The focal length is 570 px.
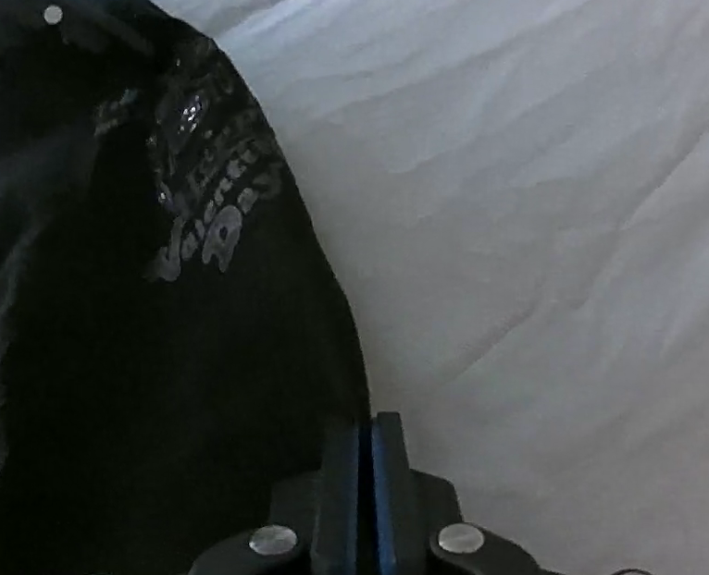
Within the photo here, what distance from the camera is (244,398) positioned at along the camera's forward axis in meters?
0.168

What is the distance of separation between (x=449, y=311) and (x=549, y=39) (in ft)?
0.419

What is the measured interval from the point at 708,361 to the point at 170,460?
0.173 m

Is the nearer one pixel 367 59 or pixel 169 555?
pixel 169 555

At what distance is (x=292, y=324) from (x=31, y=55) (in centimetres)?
18.6

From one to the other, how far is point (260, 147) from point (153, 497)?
0.124m

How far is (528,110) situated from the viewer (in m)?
0.200

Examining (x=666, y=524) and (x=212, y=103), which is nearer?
(x=666, y=524)

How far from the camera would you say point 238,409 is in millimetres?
167

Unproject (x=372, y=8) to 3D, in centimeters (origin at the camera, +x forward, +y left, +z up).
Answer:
(23.2, -0.8, 12.4)

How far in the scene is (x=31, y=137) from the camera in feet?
0.713

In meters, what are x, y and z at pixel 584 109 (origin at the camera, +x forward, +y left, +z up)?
(0.197, -0.087, 0.068)

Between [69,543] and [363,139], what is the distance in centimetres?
17.3

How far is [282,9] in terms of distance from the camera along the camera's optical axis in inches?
9.48

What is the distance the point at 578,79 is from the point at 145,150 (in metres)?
0.172

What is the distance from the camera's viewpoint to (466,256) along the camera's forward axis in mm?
182

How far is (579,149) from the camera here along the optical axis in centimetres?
19.1

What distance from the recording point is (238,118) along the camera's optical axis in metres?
0.203

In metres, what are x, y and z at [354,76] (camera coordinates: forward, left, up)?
(0.218, 0.000, 0.085)

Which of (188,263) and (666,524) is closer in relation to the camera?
(666,524)

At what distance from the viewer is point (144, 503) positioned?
0.525ft
